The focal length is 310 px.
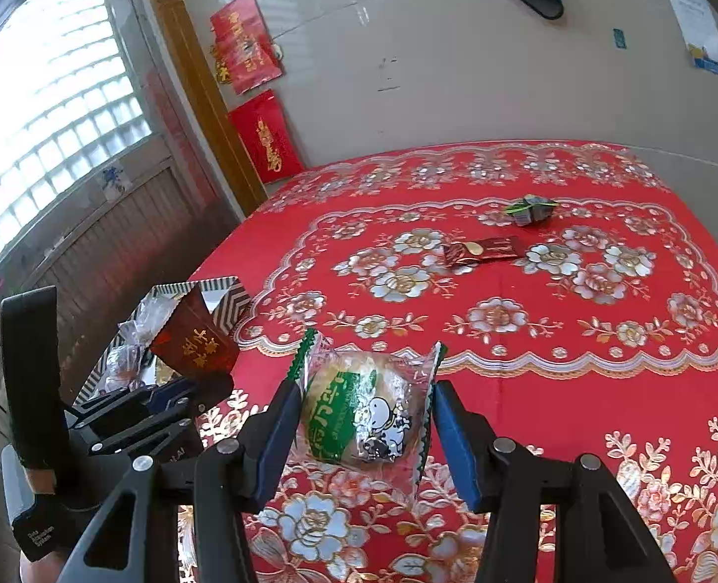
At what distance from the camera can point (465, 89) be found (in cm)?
52.6

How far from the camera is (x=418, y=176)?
1.668 ft

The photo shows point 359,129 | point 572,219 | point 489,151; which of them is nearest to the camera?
point 572,219

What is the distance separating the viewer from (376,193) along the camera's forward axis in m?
0.498

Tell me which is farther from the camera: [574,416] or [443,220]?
[443,220]

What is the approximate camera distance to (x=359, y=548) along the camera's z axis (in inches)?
5.37

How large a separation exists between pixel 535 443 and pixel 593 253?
215mm

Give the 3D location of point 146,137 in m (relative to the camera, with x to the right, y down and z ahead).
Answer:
(-0.527, -0.389, 0.550)

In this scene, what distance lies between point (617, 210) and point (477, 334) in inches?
11.49

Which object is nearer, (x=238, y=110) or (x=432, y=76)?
(x=432, y=76)

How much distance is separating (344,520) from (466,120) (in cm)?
71.8

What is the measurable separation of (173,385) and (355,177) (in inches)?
21.09

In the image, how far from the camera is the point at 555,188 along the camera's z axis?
36.2 cm

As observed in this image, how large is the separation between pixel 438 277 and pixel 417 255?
4.7 centimetres

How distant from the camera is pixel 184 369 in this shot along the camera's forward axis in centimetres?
16.4

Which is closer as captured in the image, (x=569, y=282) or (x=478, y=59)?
(x=569, y=282)

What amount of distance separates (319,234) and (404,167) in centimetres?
25.0

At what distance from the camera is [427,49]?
1.604 ft

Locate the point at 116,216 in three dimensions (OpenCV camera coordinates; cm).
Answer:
(-54.2, -17.6, 51.2)

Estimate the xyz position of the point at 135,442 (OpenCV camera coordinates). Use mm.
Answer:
(-110, 72, 106)

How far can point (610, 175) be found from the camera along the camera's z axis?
0.352m

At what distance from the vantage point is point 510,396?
0.603ft

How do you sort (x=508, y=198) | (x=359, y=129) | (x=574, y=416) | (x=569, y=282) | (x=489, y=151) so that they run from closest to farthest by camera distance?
(x=574, y=416) → (x=569, y=282) → (x=508, y=198) → (x=489, y=151) → (x=359, y=129)
